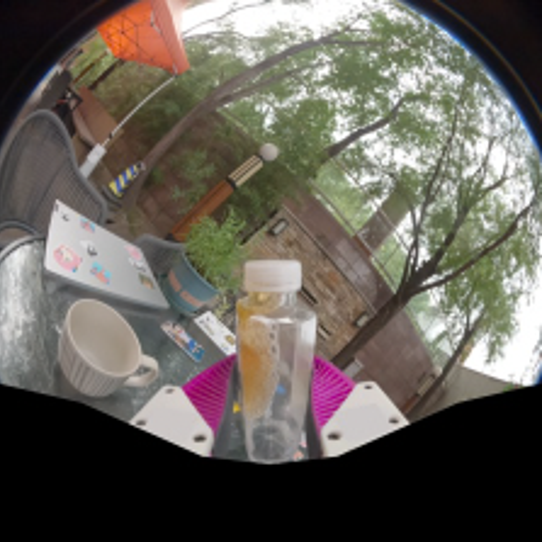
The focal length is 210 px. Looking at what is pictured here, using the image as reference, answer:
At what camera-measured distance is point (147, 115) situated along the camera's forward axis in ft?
7.185

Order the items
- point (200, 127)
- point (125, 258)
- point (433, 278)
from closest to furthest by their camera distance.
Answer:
point (125, 258), point (200, 127), point (433, 278)

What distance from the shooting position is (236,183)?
2.493 metres

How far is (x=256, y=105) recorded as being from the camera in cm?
259.7

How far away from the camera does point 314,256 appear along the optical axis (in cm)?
335.1

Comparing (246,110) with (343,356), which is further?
(343,356)

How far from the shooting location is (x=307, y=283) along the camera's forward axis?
11.032 ft

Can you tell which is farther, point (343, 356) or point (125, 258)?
point (343, 356)

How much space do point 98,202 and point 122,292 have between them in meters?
0.496

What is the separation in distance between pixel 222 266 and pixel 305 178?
2.688 meters

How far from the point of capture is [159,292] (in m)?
0.471

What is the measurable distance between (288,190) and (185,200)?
1.443 meters

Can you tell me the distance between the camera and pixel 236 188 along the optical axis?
8.313 feet

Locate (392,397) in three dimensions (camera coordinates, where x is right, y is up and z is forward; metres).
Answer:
(3.002, -3.124, 3.868)

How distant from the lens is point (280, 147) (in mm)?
2701

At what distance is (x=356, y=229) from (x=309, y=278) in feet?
3.954

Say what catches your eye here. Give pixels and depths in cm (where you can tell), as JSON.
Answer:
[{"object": "grey table", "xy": [32, 280]}, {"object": "white cup", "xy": [103, 348], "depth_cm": 18.3}, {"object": "pale cover", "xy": [100, 251], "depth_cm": 34.4}, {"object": "clear plastic bottle", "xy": [268, 360]}]

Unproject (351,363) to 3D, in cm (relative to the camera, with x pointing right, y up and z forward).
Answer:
(154.0, -177.4, 360.0)
